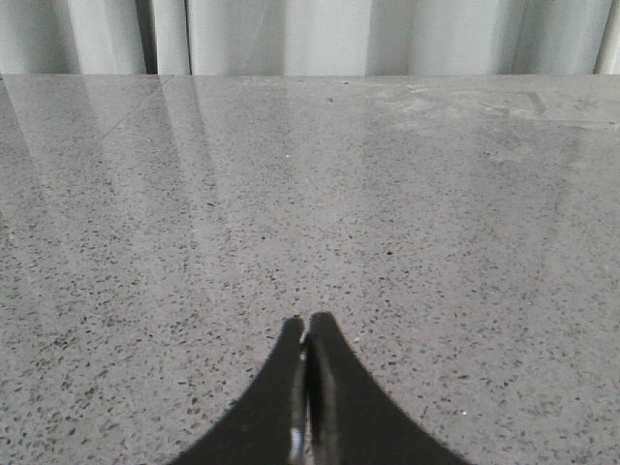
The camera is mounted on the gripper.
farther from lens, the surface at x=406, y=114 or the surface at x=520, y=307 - The surface at x=406, y=114
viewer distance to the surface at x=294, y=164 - 0.379 metres
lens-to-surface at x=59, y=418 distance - 0.177 metres
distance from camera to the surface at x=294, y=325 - 0.107 metres
